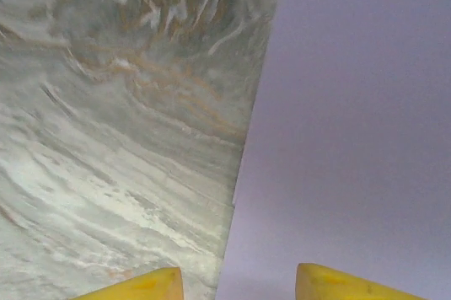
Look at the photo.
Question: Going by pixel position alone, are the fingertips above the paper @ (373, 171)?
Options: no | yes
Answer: no

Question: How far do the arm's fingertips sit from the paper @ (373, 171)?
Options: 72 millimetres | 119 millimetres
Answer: 72 millimetres

